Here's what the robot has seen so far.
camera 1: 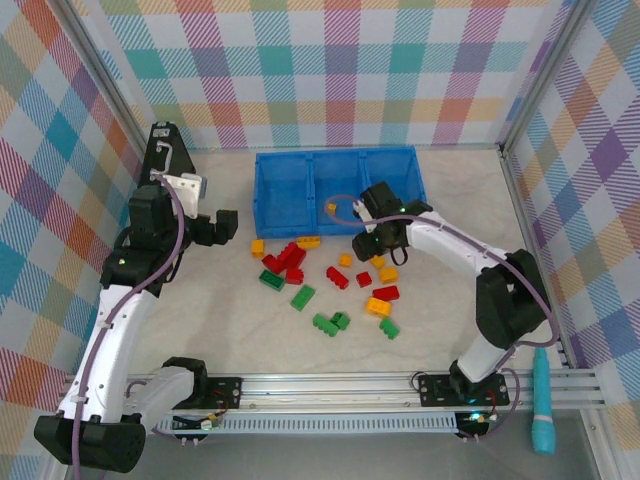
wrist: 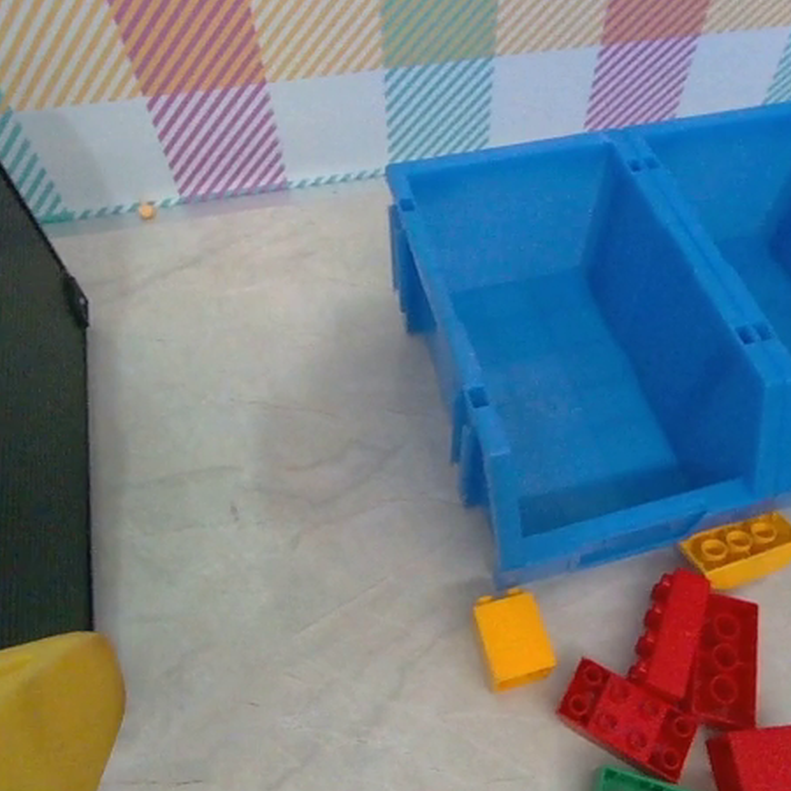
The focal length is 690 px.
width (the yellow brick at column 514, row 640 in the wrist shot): 3.4 cm
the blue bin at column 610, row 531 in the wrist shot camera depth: 34.9 cm
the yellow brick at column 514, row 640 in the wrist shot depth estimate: 34.2 cm
